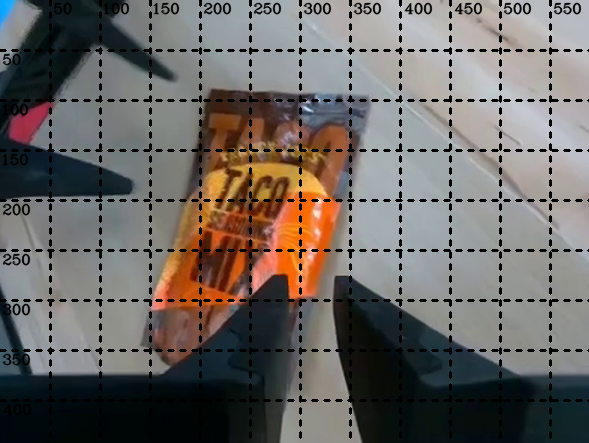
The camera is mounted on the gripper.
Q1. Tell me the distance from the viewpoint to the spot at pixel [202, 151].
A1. About 0.189 meters.

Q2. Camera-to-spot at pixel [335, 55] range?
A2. The spot at pixel [335, 55] sits about 0.169 meters away.

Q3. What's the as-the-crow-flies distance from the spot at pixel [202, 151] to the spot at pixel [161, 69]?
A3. 0.040 meters or so.

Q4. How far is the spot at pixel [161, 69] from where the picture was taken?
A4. I'd estimate 0.165 meters.

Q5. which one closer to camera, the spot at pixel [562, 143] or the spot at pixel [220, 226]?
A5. It's the spot at pixel [220, 226].

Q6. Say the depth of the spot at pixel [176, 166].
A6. Close to 0.198 meters.

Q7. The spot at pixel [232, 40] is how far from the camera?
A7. It's roughly 0.193 meters from the lens.

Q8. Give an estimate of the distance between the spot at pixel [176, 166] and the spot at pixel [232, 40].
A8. Best guess: 0.067 meters.

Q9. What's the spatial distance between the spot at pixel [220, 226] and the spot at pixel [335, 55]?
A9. Best guess: 0.087 meters.

